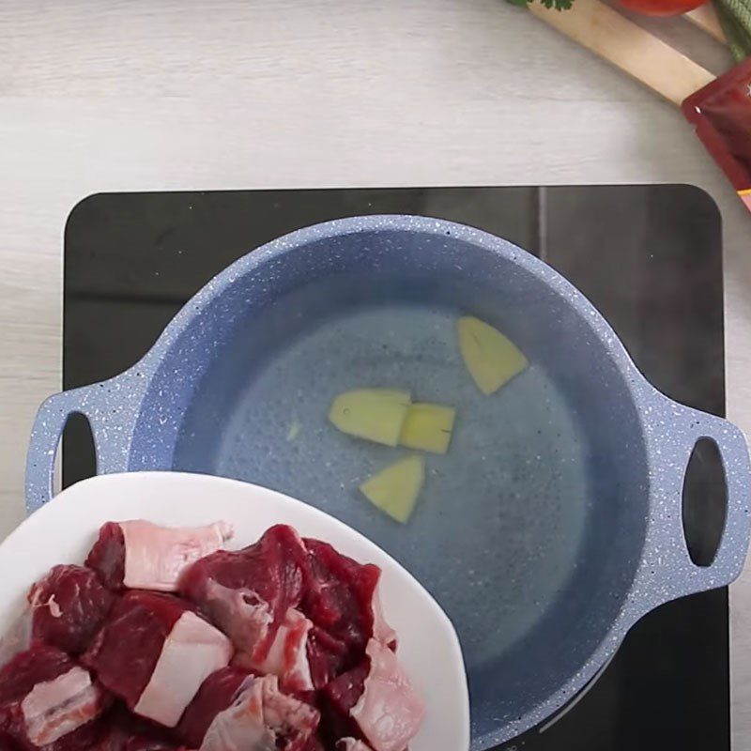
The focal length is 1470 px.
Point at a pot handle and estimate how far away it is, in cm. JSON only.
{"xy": [52, 437], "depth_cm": 63.0}
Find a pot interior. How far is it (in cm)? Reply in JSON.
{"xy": [498, 470], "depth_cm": 70.3}
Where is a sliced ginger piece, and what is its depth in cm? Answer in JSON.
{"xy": [371, 414], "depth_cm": 71.1}
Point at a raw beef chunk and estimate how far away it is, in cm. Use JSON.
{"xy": [157, 655], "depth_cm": 56.5}
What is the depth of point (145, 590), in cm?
57.9
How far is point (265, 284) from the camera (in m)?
0.68
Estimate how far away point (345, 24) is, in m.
0.70
